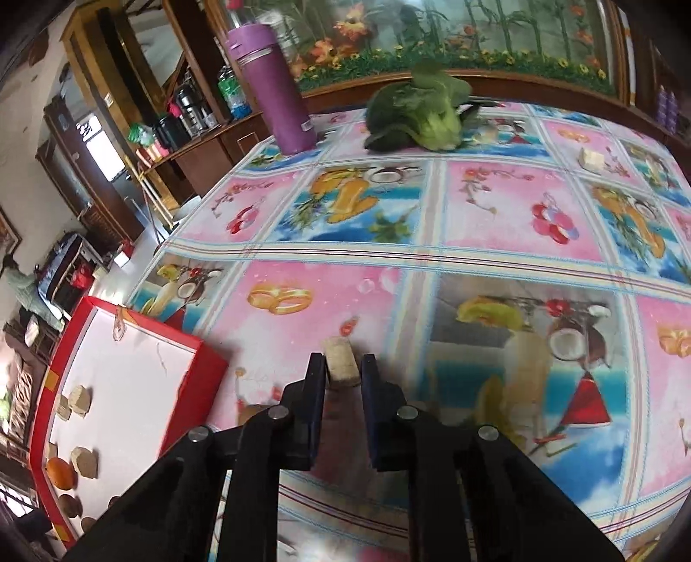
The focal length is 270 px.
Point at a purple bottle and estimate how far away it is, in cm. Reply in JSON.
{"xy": [281, 114], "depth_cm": 30.7}
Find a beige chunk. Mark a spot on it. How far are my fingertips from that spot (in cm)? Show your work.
Where the fingertips would meet: at (344, 366), depth ≈ 12.9 cm
Beige chunk: at (344, 373), depth ≈ 11.5 cm
Ahead = object depth - fingertip depth = 11.5 - 12.9 = -1.4 cm
Right of the fingertips ≈ 0.0 cm
Down from the fingertips ≈ 0.0 cm
Straight-line distance = √(ahead² + right² + down²) = √((-1.4)² + 0.0² + 0.0²) = 1.4 cm
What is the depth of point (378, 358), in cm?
13.2
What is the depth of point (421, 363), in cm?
12.3
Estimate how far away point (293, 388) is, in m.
0.09
